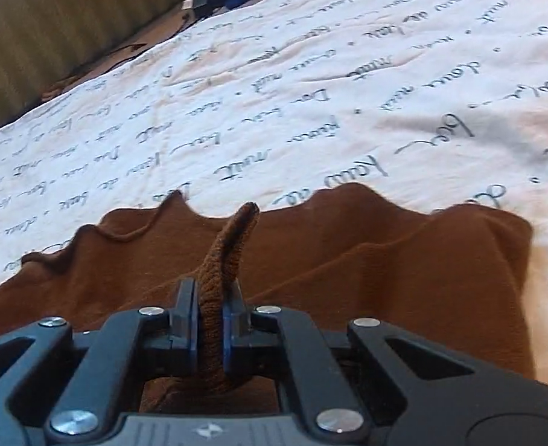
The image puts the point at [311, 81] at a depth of 0.388m.
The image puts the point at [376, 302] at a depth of 0.179m.
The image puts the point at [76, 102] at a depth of 0.585m.
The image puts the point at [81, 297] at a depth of 0.266m.
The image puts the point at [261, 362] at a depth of 0.094m.
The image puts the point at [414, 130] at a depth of 0.274m.
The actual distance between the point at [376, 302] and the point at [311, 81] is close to 0.260m.
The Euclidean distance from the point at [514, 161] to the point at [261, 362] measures 0.191m.
